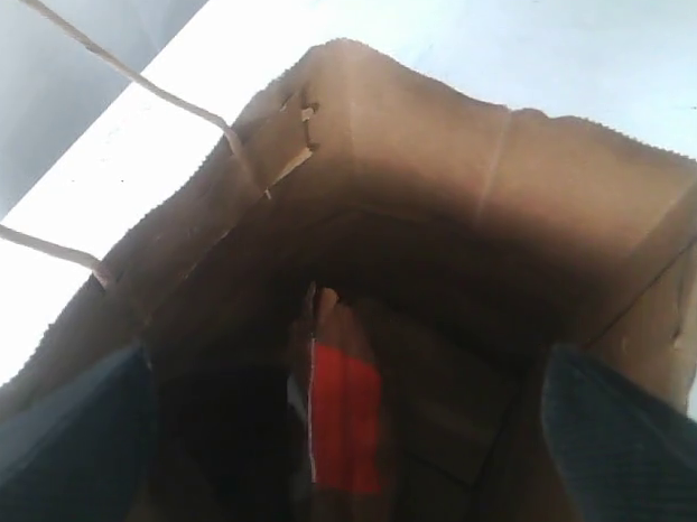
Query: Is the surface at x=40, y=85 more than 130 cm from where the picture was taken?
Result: no
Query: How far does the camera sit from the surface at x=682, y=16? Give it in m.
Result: 0.598 m
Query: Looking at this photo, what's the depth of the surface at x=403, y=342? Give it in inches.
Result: 15.6 in
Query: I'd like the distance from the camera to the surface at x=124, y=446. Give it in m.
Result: 0.104 m
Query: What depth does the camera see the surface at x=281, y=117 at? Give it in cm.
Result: 25.4 cm
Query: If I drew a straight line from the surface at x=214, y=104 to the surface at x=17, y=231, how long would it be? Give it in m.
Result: 0.220 m
